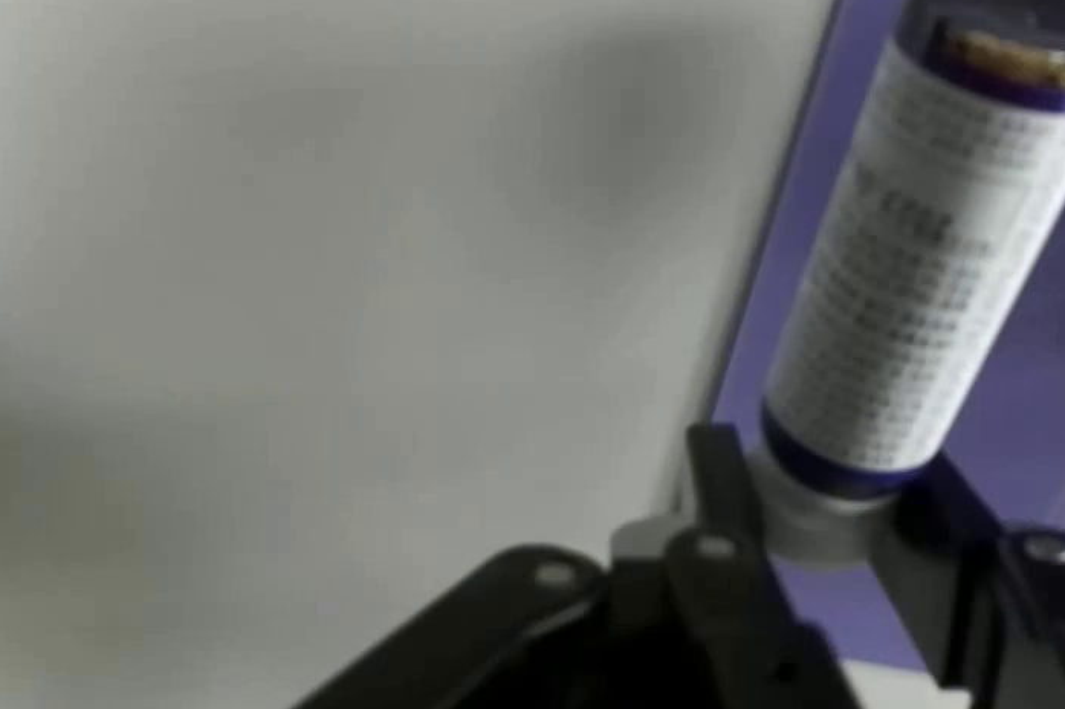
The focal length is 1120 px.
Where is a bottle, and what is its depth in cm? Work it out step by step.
Location: (940, 255)
Edge pixels: (819, 227), (1011, 311)
Span in the image = √((1011 − 819)² + (311 − 227)²) = 210 px
Physical span ≈ 2.5 cm
Distance from the camera = focal length × physical span / span in the image = 1120 × 2.5 / 210 = 13.3 cm
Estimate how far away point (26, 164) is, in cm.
20.5
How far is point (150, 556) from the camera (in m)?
0.272
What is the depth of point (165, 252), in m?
0.216
